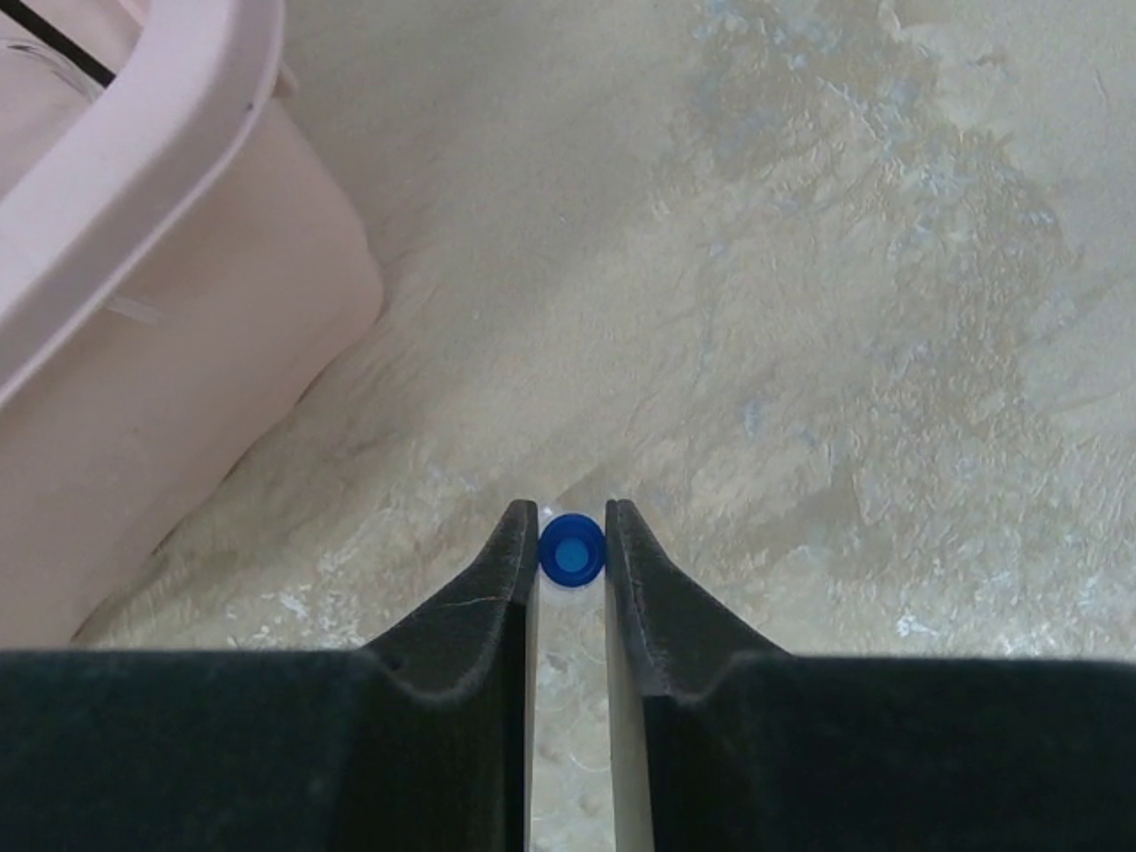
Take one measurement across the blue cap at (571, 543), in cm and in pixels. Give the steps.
Physical size ≈ 1.2 cm
Edges: (571, 513), (571, 586)
Size in the image = 586 − 513 = 73 px
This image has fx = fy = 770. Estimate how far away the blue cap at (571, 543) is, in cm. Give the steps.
Depth = focal length × physical size / size in the image = 770 × 1.2 / 73 = 12.7 cm
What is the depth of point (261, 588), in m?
0.235
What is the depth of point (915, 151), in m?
0.236
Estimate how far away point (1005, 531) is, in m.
0.223
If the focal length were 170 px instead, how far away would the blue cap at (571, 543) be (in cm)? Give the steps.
Depth = focal length × physical size / size in the image = 170 × 1.2 / 73 = 2.8 cm
